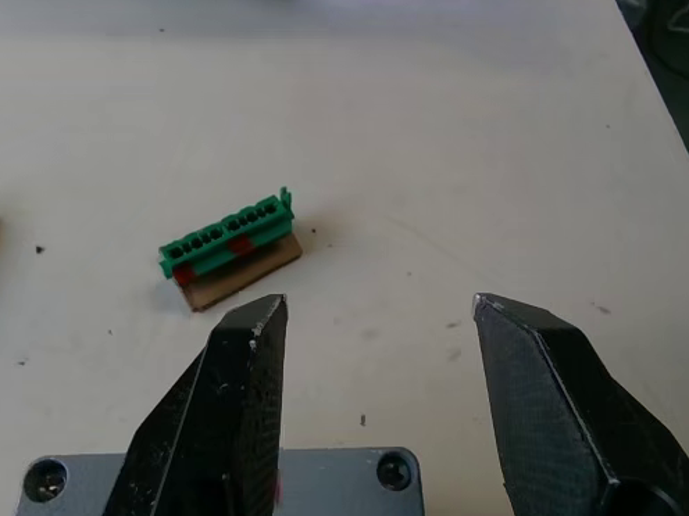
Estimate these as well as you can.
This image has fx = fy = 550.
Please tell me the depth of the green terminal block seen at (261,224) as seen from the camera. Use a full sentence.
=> The green terminal block seen at (261,224) sits 183 mm from the camera.
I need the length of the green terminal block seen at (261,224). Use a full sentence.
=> The longest measurement of the green terminal block seen at (261,224) is around 47 mm.
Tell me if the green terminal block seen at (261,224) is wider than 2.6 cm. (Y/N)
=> N
